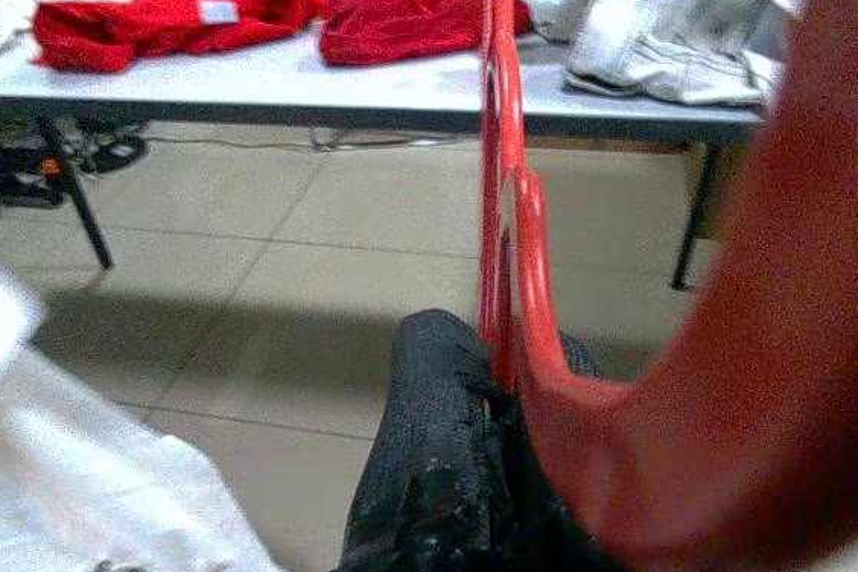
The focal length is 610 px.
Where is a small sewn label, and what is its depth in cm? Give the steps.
Pixel: (216, 11)
Endpoints: (200, 11), (238, 11)
Span in pixels = 238 - 200 = 38 px
Real span ≈ 3.1 cm
Distance from the camera = focal length · real span / span in pixels = 610 · 3.1 / 38 = 49.8 cm
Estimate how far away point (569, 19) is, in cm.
44.1
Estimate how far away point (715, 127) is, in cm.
40.4
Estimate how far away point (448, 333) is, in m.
0.084
